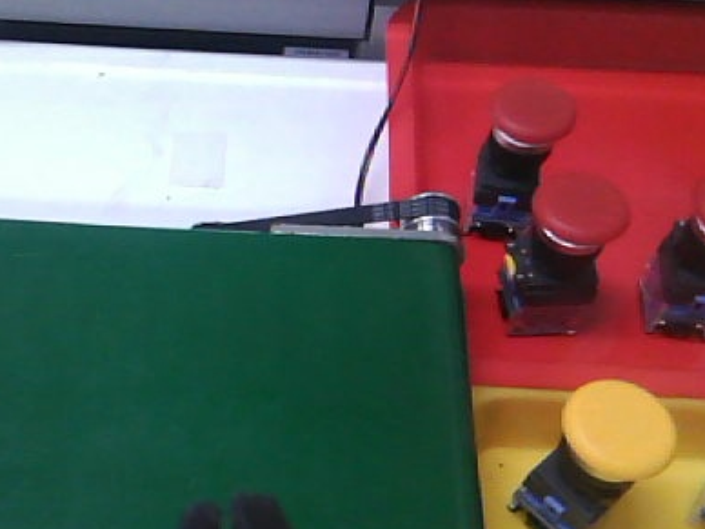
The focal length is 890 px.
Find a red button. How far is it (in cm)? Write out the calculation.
Pixel: (531, 109)
Edge pixels: (493, 112), (575, 112)
Size in the image = 575 - 493 = 82 px
Actual size: about 3.5 cm
Distance from the camera = focal length * actual size / size in the image = 890 * 3.5 / 82 = 38.0 cm
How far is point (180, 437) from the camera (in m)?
0.319
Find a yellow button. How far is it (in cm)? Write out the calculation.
Pixel: (616, 428)
Edge pixels: (564, 430), (675, 430)
Size in the image = 675 - 564 = 111 px
Actual size: about 3.7 cm
Distance from the camera = focal length * actual size / size in the image = 890 * 3.7 / 111 = 29.7 cm
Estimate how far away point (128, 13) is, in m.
0.528
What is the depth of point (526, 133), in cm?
39.1
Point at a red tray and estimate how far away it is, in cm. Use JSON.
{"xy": [689, 91], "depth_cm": 50.7}
